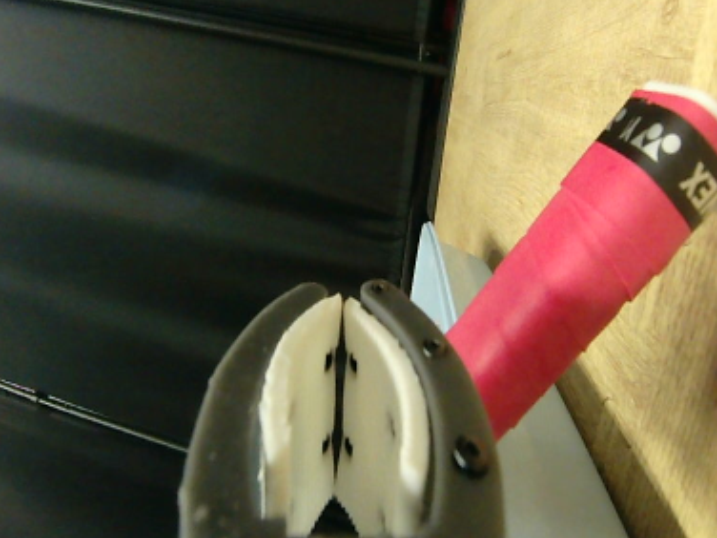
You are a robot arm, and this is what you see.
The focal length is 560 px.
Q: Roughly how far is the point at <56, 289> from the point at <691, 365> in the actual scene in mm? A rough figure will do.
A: My estimate is 829 millimeters.
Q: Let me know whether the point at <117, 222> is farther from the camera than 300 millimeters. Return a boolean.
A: True
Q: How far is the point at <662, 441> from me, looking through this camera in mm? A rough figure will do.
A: 145 millimeters.
